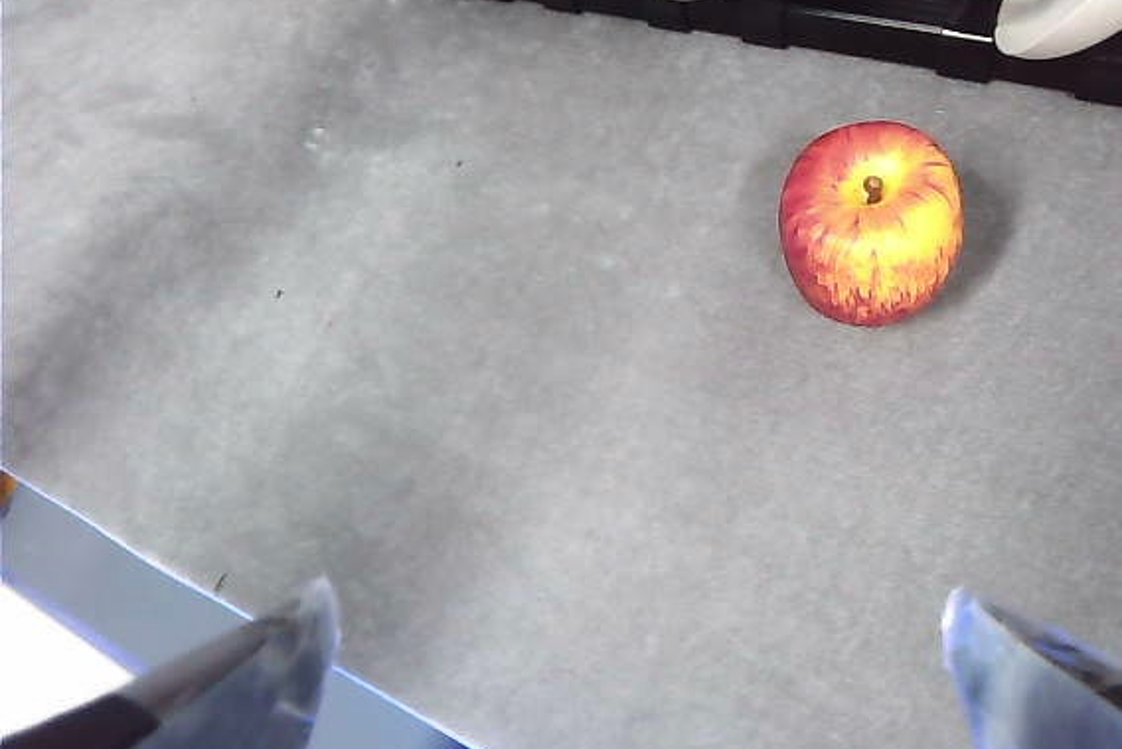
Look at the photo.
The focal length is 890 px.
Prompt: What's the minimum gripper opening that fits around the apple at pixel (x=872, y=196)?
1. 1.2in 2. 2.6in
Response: 2

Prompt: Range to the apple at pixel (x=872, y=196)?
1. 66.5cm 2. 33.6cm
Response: 2

